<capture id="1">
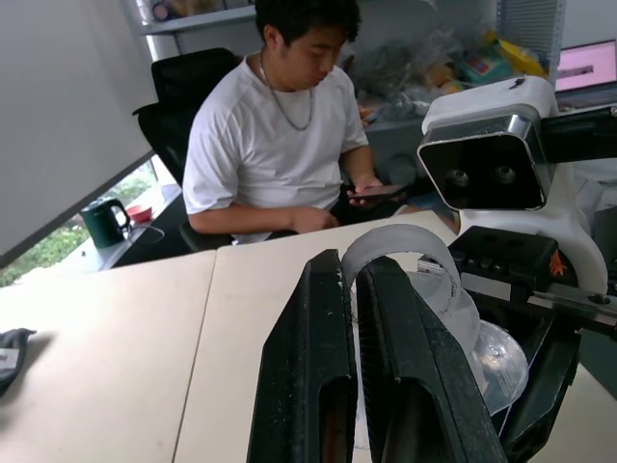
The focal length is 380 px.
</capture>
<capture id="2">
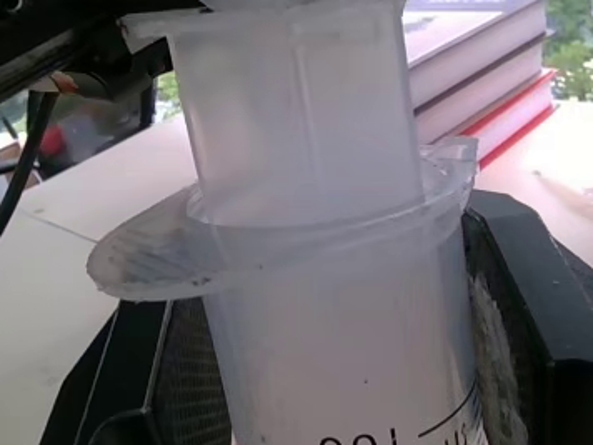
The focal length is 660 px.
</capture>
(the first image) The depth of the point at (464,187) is 150 millimeters.
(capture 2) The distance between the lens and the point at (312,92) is 75 millimeters.
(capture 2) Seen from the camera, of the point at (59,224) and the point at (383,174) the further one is the point at (59,224).
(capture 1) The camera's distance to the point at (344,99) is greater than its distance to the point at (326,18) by 289 millimeters.
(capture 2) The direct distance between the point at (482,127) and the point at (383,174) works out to 527 millimeters.
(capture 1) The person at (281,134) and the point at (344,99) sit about 239 millimeters from each other.
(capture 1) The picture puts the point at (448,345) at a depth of 67 millimeters.
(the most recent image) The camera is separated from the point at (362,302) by 76 millimeters.
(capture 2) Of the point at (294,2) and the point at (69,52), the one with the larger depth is the point at (69,52).
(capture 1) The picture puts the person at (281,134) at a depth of 942 millimeters.
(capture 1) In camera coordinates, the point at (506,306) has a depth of 141 millimeters.
